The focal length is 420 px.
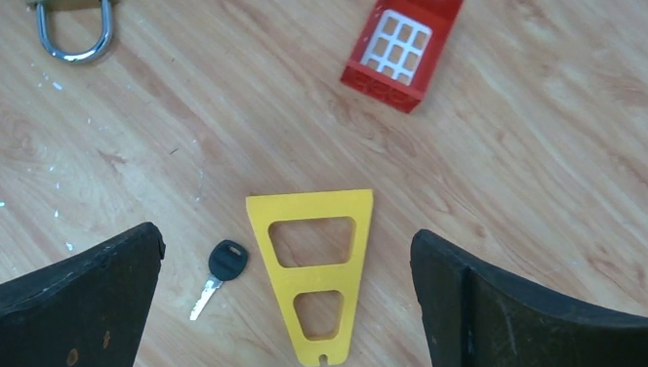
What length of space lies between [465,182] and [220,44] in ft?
0.76

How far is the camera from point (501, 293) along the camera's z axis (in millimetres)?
86

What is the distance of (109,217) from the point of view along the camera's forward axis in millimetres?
305

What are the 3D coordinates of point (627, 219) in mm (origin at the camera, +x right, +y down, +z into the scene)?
(256, 30, 365)

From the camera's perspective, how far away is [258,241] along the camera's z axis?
0.993 feet

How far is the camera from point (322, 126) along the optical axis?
340mm

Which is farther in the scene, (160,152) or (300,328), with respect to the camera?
(160,152)

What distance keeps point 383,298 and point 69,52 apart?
314mm

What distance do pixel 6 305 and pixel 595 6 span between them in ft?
1.59

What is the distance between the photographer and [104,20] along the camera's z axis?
1.051 feet

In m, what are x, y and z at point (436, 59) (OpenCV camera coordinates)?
(0.089, -0.098, 0.335)

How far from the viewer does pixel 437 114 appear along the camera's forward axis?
356 mm

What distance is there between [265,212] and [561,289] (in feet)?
0.81

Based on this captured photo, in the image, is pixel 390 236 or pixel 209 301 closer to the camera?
pixel 209 301

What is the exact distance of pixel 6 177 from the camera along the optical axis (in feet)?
0.98

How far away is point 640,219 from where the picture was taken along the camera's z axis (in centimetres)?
36.6

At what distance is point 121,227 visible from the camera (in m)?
0.30

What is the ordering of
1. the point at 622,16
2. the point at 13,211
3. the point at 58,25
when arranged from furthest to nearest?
the point at 622,16 > the point at 58,25 > the point at 13,211

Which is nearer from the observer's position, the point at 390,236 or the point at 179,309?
the point at 179,309

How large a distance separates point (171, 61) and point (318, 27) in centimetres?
12.5

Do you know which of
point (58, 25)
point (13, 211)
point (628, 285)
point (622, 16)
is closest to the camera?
point (13, 211)

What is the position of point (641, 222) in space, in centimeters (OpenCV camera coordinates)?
(26.8, 3.3, 36.6)

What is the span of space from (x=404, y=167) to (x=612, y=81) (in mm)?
211
